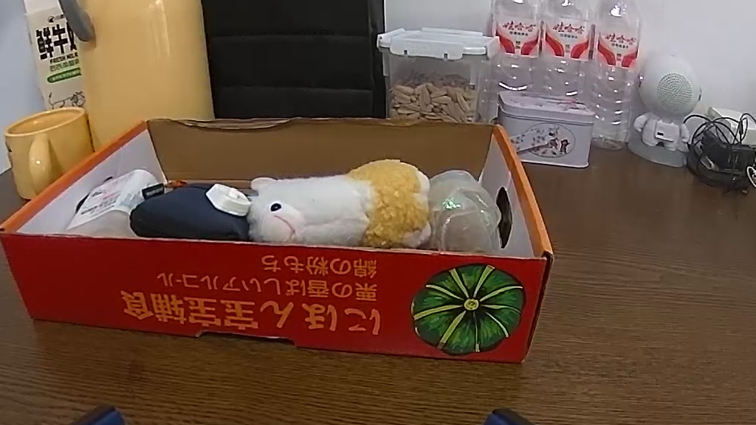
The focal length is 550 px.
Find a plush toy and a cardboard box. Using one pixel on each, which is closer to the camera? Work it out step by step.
Plush toy: pixel (376, 204), depth ≈ 33.5 cm
Cardboard box: pixel (319, 297), depth ≈ 29.2 cm
Compare the depths: 29.2 < 33.5
Closer: cardboard box
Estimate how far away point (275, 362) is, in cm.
31.1
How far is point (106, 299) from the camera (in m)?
0.325
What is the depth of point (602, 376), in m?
0.281
